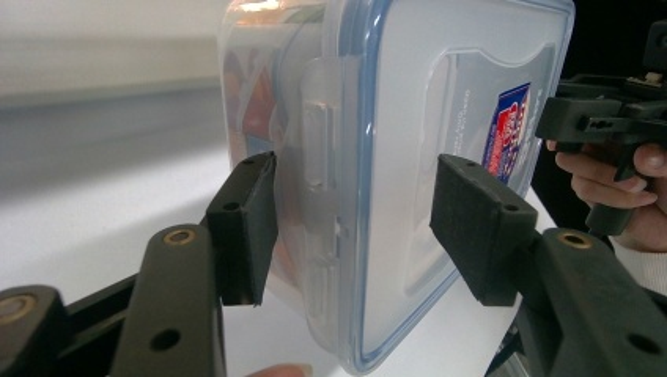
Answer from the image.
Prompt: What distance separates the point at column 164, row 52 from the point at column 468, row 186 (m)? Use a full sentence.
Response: The vector from the point at column 164, row 52 to the point at column 468, row 186 has a length of 0.205 m.

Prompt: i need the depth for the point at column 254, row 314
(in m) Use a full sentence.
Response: In camera coordinates, the point at column 254, row 314 has a depth of 0.192 m.

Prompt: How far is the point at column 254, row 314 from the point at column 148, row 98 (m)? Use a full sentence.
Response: The distance from the point at column 254, row 314 to the point at column 148, row 98 is 0.143 m.

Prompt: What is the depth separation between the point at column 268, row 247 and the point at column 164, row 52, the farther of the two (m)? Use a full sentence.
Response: Compared with the point at column 268, row 247, the point at column 164, row 52 is farther from the lens by 0.117 m.

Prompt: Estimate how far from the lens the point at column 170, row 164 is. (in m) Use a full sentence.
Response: The camera is separated from the point at column 170, row 164 by 0.198 m.

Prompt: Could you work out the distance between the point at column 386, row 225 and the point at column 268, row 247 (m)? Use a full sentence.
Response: Between the point at column 386, row 225 and the point at column 268, row 247, the distance is 0.040 m.

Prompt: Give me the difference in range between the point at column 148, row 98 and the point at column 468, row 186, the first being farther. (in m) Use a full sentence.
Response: Subtracting the depth of the point at column 468, row 186 from that of the point at column 148, row 98 gives 0.116 m.

